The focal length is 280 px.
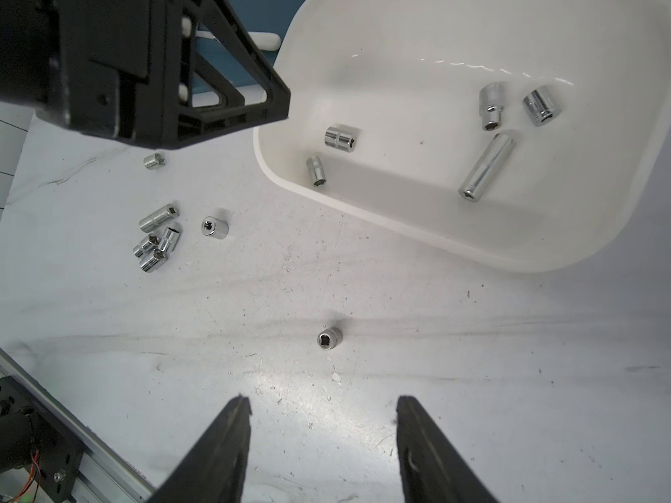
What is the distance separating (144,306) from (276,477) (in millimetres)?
233

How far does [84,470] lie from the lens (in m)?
0.331

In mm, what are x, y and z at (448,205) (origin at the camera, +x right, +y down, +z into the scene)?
(92, -35, 235)

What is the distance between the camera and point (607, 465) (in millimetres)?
189

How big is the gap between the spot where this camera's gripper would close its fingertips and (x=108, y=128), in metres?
0.126

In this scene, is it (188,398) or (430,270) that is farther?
(188,398)

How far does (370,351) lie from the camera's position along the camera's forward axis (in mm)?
243

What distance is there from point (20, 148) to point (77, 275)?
1.002 ft

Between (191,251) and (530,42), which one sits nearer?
(530,42)

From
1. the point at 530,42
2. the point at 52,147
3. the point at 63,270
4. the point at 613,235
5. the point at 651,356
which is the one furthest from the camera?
the point at 52,147

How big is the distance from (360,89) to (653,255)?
24.9 centimetres

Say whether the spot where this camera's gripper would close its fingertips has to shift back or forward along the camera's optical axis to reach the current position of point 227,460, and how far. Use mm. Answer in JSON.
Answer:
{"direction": "back", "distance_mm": 23}

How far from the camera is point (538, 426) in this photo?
0.663 feet

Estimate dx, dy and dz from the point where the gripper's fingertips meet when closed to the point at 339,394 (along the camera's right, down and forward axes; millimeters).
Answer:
(6, 66, 152)

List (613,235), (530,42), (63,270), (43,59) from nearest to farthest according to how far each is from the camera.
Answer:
(43,59), (613,235), (530,42), (63,270)

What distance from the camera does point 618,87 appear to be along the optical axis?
19.8 cm

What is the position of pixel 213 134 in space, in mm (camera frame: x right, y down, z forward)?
(-62, -55, 139)

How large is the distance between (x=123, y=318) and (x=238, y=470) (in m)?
0.350

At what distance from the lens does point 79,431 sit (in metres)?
0.340

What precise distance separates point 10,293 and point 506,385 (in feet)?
2.236

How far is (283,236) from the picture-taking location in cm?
28.3

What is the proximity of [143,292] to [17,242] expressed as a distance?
0.308 metres

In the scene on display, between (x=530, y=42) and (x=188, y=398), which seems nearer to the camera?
(x=530, y=42)

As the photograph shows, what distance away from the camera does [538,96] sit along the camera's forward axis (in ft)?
0.707

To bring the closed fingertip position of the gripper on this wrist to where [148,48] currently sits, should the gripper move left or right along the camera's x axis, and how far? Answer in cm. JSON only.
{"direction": "left", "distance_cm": 6.6}

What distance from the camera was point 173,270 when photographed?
32.4 cm

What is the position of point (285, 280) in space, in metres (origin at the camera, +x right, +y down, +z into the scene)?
(-0.050, 0.027, 0.276)
